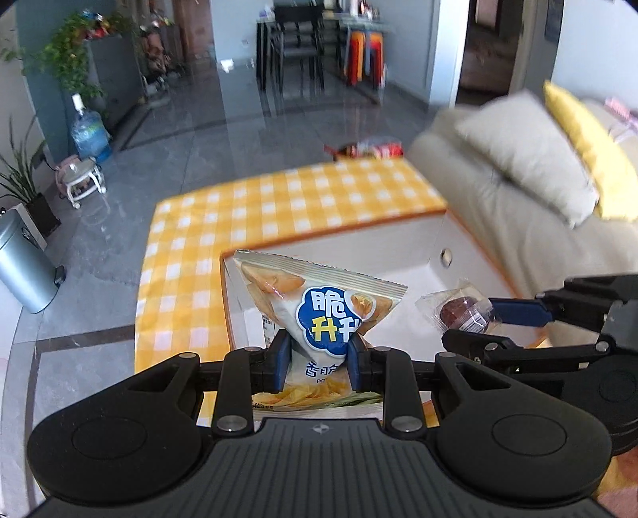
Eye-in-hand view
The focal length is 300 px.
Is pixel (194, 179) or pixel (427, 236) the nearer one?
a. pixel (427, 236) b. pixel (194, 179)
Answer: a.
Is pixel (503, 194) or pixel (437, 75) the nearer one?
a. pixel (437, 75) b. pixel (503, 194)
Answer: b.
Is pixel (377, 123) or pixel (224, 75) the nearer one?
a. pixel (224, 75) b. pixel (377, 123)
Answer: b.
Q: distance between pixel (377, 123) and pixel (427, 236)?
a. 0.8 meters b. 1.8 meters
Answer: b.
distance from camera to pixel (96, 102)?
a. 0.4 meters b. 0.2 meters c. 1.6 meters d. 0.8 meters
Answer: c.
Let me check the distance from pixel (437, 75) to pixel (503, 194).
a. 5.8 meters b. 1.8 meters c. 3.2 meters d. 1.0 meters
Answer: b.
